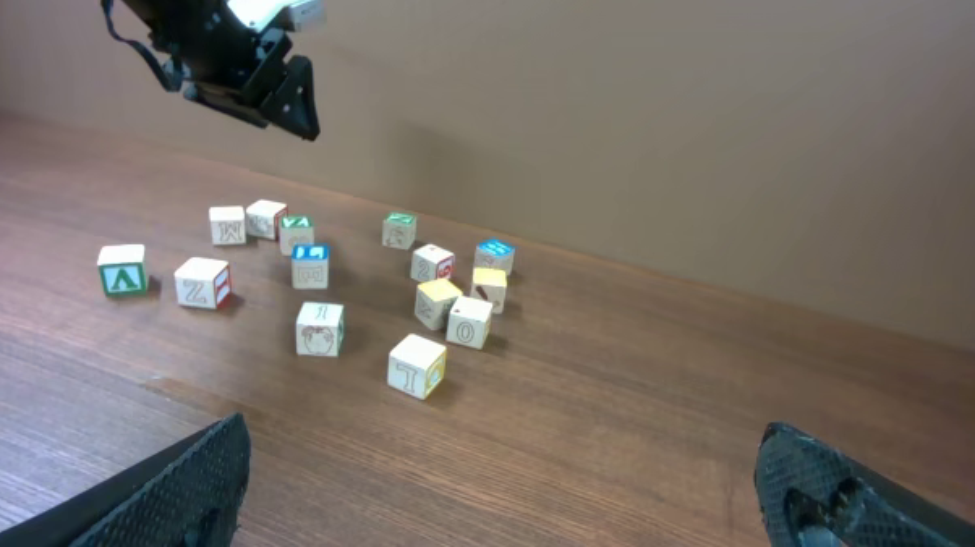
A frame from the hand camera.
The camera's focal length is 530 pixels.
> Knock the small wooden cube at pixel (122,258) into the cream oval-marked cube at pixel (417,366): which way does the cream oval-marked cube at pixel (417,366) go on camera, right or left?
right
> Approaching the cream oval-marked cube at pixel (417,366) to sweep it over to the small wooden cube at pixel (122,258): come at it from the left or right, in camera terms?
right
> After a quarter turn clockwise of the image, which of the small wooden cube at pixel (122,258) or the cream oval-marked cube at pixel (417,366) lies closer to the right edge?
the small wooden cube
